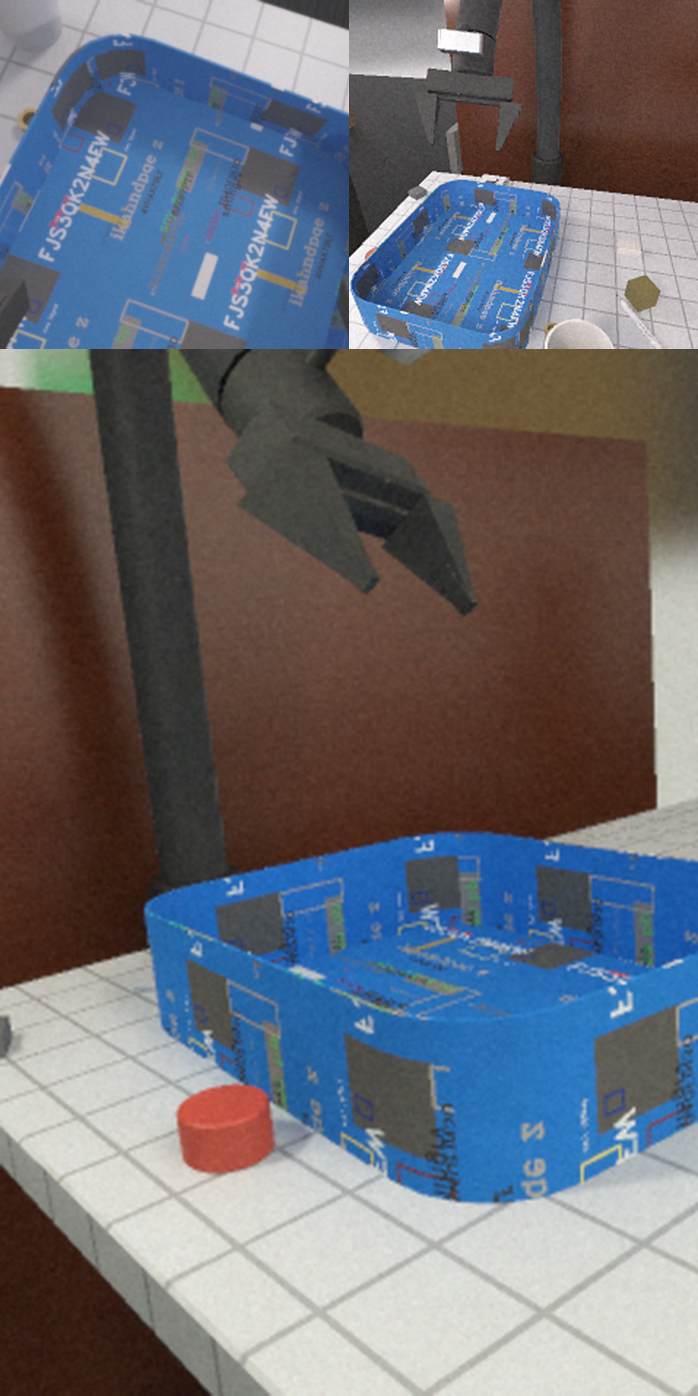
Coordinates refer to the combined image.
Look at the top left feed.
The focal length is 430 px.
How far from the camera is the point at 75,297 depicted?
0.334m

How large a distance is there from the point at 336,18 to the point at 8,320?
154.5 centimetres

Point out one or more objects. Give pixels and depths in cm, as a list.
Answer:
- bin (182,209): 35.5 cm
- nut (25,117): 37.1 cm

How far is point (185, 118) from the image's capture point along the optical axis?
378 mm

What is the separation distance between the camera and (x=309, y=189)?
0.364m

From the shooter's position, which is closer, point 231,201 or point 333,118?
point 333,118

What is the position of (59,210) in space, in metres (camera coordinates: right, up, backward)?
(-0.091, -0.029, -0.352)

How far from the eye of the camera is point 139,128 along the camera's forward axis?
0.374 m

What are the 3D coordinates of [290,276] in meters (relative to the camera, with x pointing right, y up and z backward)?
(0.094, -0.083, -0.343)

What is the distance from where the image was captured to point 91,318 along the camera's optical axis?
1.083 feet

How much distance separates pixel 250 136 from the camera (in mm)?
375

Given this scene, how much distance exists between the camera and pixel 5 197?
300 millimetres

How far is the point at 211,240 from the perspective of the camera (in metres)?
0.349

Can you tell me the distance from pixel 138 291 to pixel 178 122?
14.5 cm

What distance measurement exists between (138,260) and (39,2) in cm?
21.0

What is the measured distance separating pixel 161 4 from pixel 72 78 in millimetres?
137

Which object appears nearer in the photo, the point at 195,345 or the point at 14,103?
the point at 195,345
